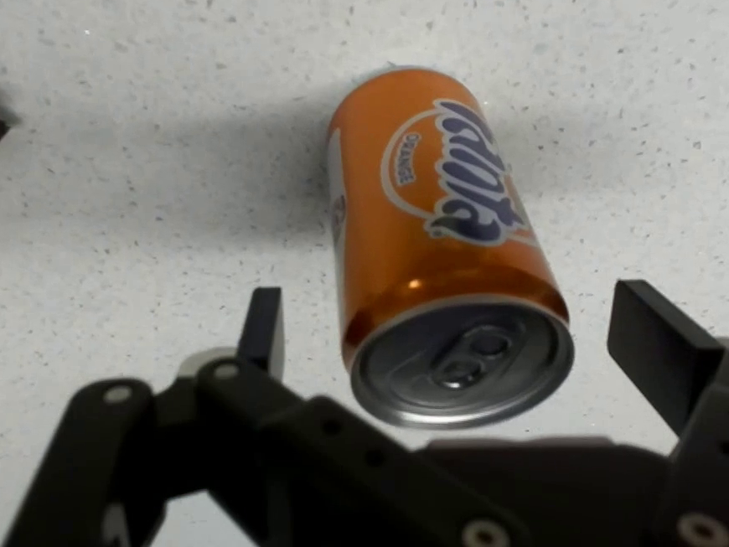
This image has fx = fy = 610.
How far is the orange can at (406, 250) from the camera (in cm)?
16.0
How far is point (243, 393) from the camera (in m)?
0.105
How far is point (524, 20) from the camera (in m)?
0.198
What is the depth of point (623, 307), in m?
0.152
